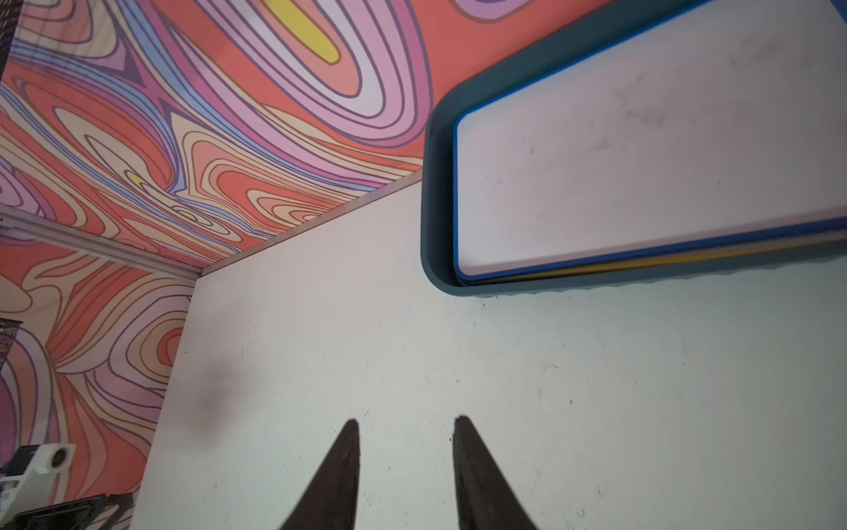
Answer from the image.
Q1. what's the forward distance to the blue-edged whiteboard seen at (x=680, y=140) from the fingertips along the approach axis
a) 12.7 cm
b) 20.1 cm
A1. b

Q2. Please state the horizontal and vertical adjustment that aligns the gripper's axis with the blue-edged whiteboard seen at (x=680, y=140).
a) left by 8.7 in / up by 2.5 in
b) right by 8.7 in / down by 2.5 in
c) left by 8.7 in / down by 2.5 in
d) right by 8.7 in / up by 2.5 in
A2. d

